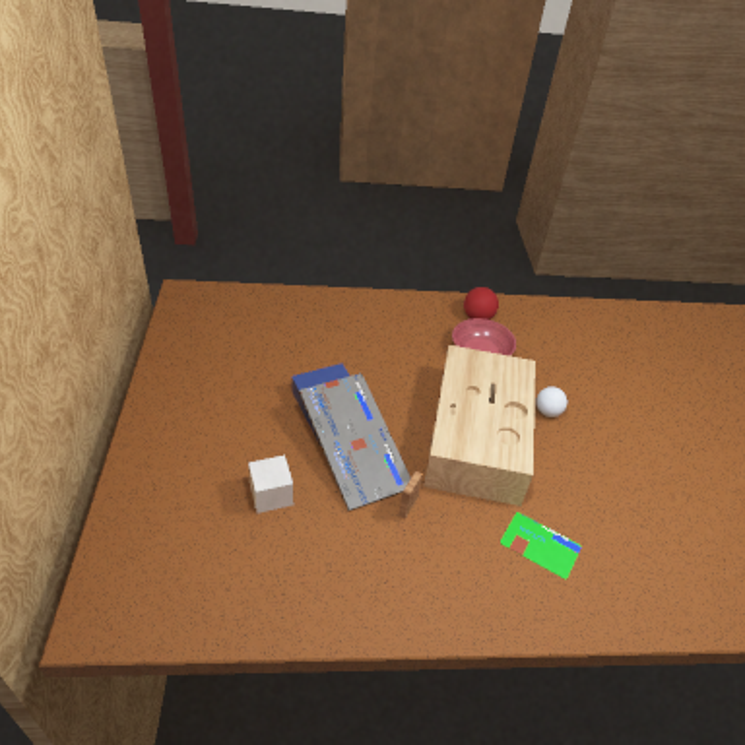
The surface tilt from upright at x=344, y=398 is 75 deg.
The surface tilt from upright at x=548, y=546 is 90 deg.
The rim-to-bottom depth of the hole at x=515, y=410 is 1.0 cm.
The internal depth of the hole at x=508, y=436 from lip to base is 0.6 cm.
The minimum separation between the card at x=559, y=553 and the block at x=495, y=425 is 1.1 cm.
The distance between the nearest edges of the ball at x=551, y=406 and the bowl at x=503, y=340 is 7.7 cm.
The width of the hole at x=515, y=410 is 3.1 cm.
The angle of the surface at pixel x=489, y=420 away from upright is 89 deg.
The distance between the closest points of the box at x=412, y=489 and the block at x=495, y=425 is 2.1 cm.
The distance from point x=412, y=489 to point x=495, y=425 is 14.5 cm.
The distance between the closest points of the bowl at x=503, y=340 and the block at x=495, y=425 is 2.2 cm.
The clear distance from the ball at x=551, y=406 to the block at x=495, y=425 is 1.3 cm.
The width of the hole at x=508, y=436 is 3.0 cm.
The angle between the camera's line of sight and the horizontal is 44 deg.
